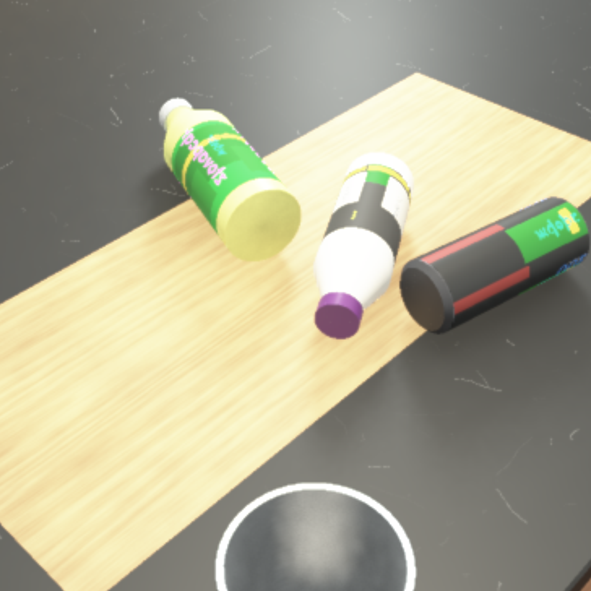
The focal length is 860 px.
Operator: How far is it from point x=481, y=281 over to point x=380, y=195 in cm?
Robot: ~10 cm
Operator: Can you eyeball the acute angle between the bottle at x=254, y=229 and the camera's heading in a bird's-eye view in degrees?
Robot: ~26 degrees
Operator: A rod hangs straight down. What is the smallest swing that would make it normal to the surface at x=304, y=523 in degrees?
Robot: ~89 degrees
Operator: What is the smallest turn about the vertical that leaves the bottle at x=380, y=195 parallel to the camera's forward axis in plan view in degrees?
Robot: ~14 degrees
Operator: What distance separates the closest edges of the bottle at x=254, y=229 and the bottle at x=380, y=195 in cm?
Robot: ~2 cm
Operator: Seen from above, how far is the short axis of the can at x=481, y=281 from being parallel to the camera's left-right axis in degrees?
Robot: ~56 degrees
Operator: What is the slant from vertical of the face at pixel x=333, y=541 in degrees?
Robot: ~1 degree
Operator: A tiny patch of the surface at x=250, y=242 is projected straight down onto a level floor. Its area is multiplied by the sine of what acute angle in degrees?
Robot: ~0 degrees
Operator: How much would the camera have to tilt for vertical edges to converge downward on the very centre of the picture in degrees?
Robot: ~49 degrees
